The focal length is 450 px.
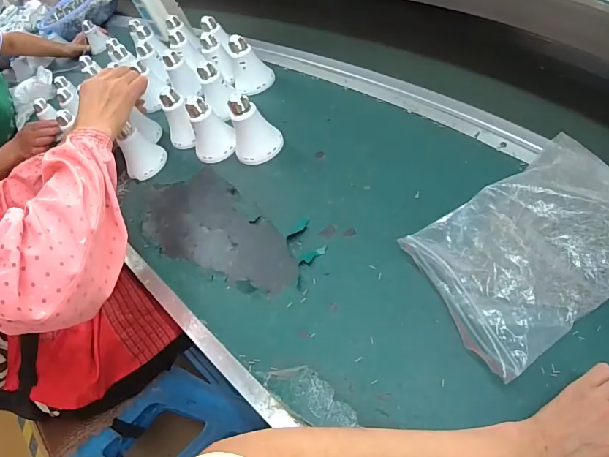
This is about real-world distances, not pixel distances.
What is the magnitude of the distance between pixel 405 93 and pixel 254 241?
0.921 ft

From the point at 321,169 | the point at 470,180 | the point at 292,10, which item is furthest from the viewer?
the point at 292,10

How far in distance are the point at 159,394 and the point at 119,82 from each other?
560mm

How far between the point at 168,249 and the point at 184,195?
0.087 m

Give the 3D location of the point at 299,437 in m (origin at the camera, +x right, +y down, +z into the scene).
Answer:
(0.001, 0.136, 0.272)

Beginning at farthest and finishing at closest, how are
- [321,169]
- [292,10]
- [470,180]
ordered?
[292,10] → [321,169] → [470,180]

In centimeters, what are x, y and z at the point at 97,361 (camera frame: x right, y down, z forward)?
(-31.7, 21.1, 62.6)

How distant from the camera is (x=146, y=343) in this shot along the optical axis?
2.140 feet

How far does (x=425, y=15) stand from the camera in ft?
2.237

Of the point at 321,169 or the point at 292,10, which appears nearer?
the point at 321,169

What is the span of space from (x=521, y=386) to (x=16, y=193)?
2.517 feet

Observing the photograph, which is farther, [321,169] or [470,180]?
[321,169]

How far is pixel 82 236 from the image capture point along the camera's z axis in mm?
385

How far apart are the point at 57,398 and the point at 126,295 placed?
210 millimetres

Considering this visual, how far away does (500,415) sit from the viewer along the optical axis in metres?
0.321

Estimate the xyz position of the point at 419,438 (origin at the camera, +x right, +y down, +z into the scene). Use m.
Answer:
(0.081, 0.136, 0.267)

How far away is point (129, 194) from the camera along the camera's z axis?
2.017 feet

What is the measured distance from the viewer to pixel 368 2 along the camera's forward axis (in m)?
0.770

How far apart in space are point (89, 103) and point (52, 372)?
0.411m

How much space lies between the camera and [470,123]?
508mm

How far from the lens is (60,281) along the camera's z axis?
0.355 m

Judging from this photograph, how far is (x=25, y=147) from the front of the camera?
75.7cm
